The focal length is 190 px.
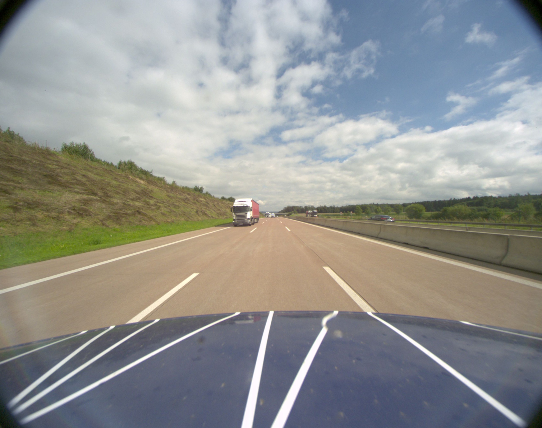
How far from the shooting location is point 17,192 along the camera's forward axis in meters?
13.4

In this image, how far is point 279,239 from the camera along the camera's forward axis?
40.3ft

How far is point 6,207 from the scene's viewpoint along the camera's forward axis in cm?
1162

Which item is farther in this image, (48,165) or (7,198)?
(48,165)

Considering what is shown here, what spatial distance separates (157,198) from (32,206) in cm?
1967

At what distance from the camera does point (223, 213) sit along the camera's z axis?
59.6 m

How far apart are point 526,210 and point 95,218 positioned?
310 feet

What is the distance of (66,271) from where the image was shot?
6.28 m

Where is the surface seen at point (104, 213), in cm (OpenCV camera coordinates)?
(-1555, -23, 1765)

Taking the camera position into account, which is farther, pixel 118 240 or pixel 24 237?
pixel 118 240

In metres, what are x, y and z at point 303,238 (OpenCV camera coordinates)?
(2.06, 1.46, 12.61)

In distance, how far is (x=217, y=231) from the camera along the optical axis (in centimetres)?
2072

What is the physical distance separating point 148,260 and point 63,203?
48.8ft

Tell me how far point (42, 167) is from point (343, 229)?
95.8 ft

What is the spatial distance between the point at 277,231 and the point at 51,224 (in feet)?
52.9

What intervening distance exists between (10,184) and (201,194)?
56.3 m

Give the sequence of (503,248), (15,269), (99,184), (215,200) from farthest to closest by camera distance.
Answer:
(215,200)
(99,184)
(15,269)
(503,248)

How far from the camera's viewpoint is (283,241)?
1139cm

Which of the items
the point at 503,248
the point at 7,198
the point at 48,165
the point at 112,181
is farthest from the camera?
the point at 112,181

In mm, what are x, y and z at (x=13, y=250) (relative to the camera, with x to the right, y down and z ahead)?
(-12702, 1704, 9358)

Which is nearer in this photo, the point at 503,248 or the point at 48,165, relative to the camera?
the point at 503,248

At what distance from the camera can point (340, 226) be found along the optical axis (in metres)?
17.6

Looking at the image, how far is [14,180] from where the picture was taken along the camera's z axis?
14375mm
